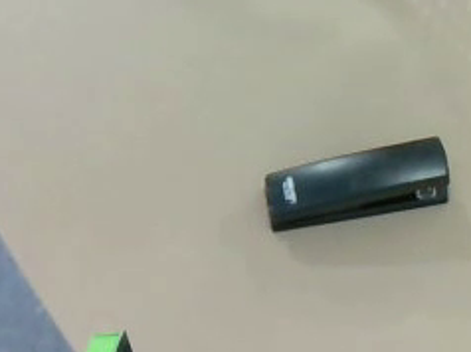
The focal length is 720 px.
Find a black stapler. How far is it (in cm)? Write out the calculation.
Position in the image: (384, 178)
Opposite edges: (267, 204), (447, 168)
Size in pixels = √((447 - 267)² + (204 - 168)²) = 184 px
Physical size ≈ 11.3 cm
Distance from the camera = focal length × physical size / size in pixels = 720 × 11.3 / 184 = 44.2 cm
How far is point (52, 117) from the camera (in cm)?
50.4
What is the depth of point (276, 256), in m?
0.464
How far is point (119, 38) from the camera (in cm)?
52.6
